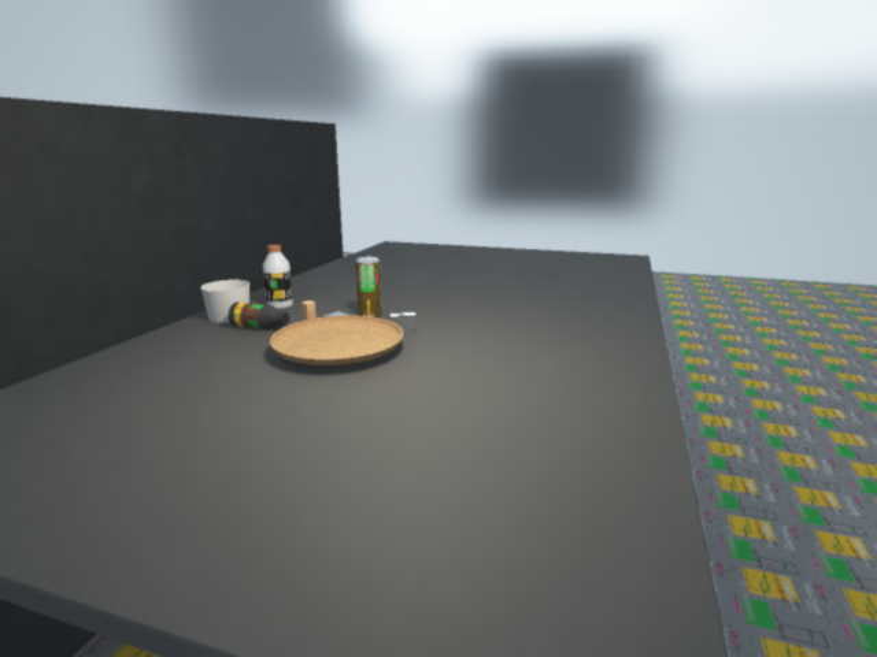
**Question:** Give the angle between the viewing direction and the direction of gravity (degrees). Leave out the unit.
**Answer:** 71

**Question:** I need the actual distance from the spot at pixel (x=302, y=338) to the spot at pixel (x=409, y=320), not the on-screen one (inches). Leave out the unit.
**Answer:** 8.6

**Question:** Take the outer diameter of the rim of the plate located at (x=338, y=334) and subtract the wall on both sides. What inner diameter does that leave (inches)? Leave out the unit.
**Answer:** 9.5

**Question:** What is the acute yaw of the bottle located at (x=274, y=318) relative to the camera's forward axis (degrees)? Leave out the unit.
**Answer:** 73

